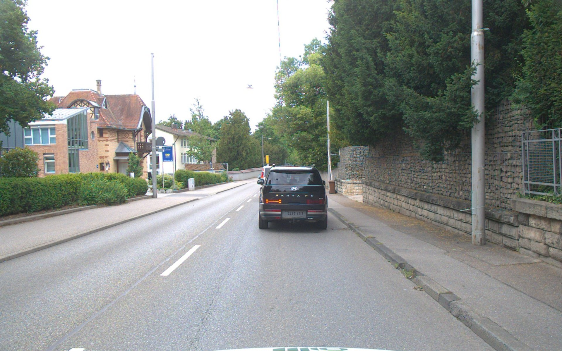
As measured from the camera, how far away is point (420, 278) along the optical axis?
6.80 m

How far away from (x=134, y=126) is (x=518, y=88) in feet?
173

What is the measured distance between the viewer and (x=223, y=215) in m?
16.8

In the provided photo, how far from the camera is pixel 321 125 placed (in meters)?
44.7

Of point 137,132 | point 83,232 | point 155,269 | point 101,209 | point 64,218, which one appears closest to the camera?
point 155,269

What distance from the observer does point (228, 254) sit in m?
8.97

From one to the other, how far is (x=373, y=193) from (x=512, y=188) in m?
12.0

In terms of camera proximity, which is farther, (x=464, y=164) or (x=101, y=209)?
(x=101, y=209)

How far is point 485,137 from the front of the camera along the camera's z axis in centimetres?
878

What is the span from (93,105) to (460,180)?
48.6 metres

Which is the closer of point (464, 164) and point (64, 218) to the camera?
point (464, 164)

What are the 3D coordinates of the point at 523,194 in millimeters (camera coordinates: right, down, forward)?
(4079, 363, 8098)

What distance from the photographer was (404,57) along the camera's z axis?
1051 cm

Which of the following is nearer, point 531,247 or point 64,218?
point 531,247

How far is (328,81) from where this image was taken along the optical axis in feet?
60.4

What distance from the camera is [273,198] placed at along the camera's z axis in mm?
12008

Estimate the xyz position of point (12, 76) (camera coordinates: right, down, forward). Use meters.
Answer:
(-9.41, -3.17, 16.29)

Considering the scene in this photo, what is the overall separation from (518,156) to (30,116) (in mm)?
14449

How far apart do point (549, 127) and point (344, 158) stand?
24265mm

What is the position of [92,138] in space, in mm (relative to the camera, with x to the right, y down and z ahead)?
(-19573, -3273, 47851)

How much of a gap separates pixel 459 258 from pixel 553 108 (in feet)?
8.78

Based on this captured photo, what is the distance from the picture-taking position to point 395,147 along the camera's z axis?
18134mm

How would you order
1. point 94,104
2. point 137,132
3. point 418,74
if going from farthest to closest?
point 137,132, point 94,104, point 418,74
